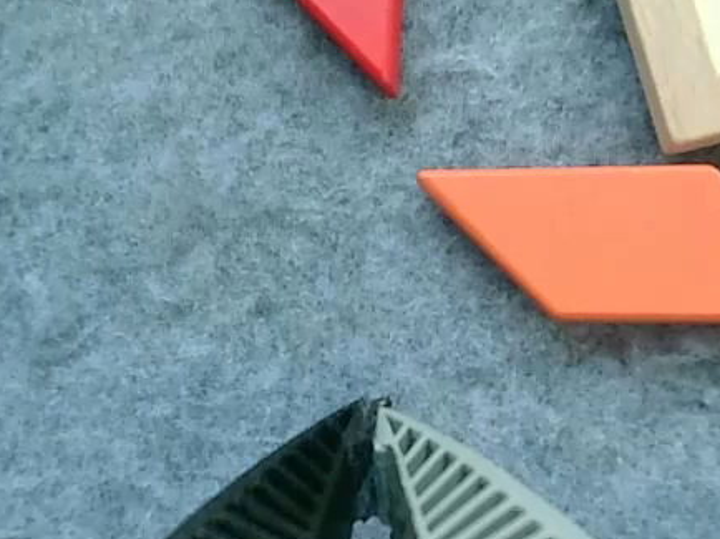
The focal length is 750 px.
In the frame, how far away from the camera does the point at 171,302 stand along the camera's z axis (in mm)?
145

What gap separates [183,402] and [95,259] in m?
0.033

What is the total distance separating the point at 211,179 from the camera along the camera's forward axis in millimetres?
146

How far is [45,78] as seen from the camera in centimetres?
15.6

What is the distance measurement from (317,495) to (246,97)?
0.078 metres

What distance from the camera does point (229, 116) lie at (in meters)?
0.146

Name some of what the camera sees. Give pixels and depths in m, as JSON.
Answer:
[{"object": "orange parallelogram", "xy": [641, 246], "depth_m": 0.118}]

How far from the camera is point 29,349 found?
0.151 meters

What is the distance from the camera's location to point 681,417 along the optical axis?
0.401 ft

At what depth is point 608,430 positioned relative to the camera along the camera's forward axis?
0.125 m

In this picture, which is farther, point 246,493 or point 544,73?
point 544,73

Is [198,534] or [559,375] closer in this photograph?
[198,534]

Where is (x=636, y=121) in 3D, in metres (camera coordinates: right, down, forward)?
(0.048, -0.026, 0.129)

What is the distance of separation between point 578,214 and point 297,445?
58mm

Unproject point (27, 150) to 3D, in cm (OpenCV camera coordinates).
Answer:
(-6.5, -2.3, 15.5)

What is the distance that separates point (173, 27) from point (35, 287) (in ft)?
0.187

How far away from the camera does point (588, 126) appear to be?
0.131 meters

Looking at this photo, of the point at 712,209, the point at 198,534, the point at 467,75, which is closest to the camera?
the point at 198,534
